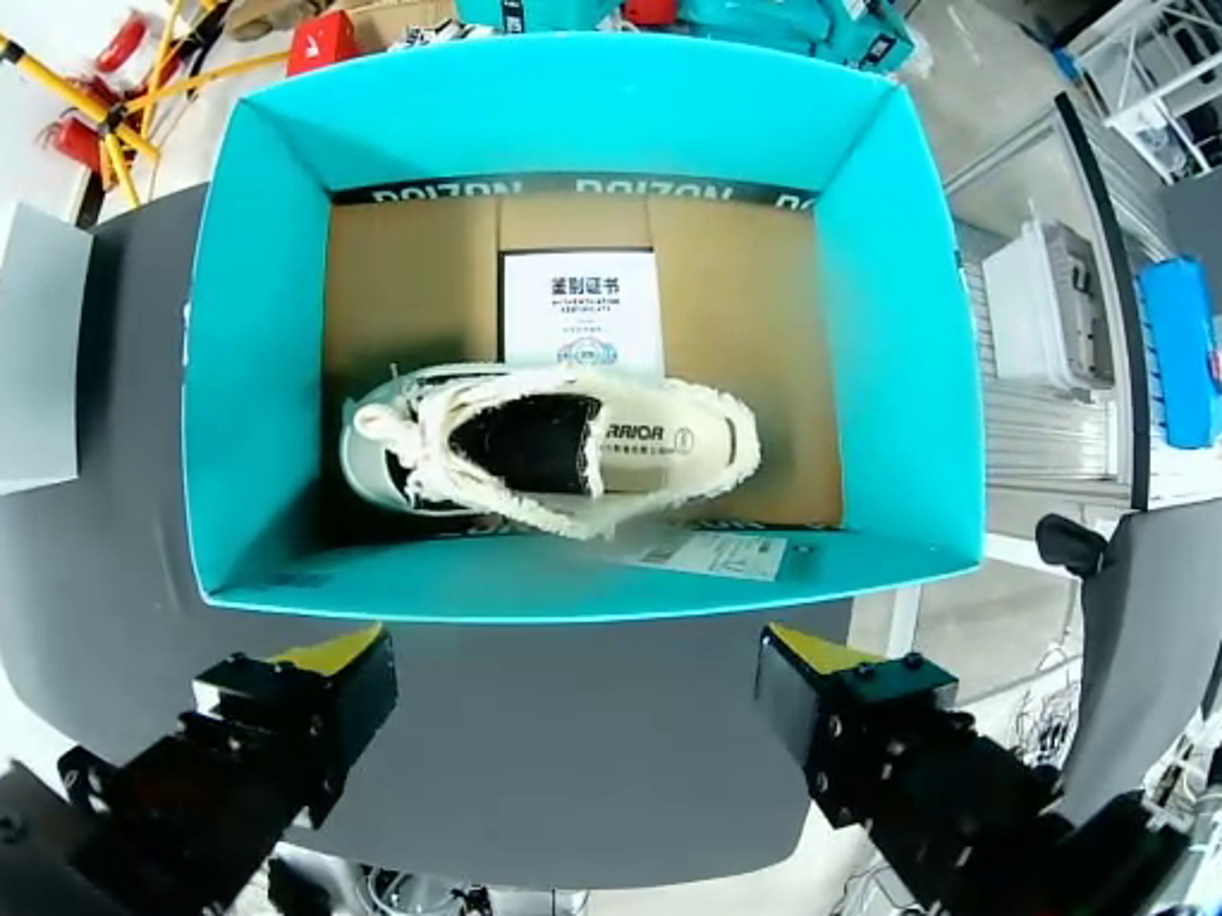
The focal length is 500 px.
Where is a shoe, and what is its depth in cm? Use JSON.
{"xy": [572, 453], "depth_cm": 26.9}
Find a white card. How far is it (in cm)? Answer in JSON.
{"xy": [572, 307], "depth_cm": 34.5}
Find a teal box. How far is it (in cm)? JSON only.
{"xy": [620, 106], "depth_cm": 25.3}
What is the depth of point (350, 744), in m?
0.082
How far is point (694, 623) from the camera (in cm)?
34.9
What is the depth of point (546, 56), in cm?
21.0
